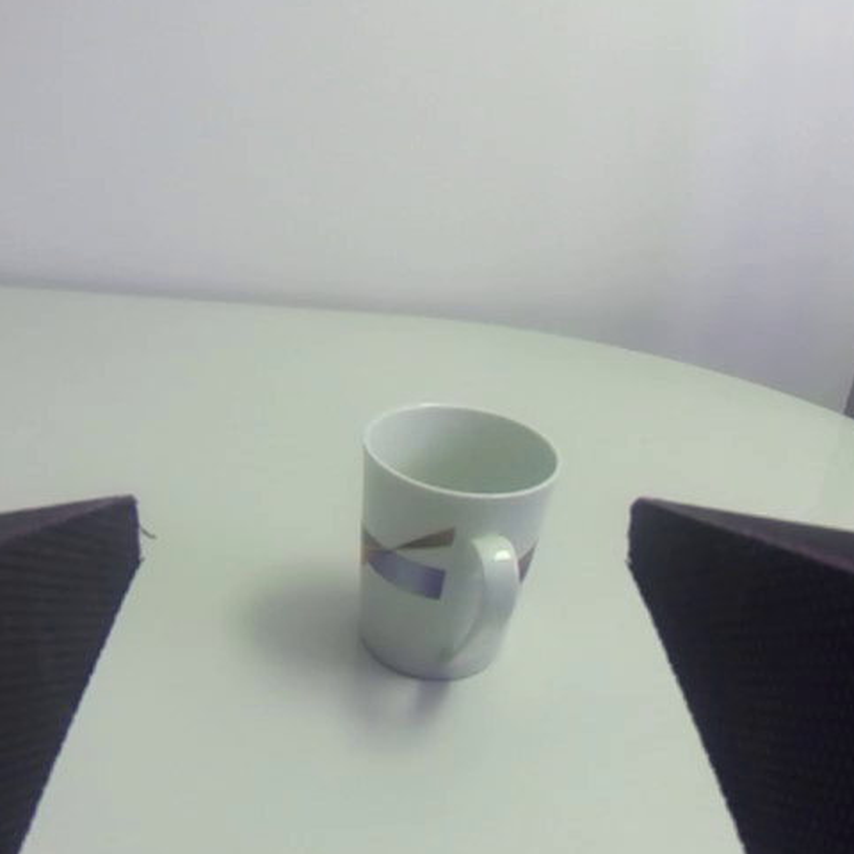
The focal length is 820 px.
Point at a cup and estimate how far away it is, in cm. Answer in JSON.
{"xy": [461, 467], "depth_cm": 36.4}
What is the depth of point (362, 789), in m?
0.259
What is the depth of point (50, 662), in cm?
8.1
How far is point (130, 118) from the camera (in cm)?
73.9
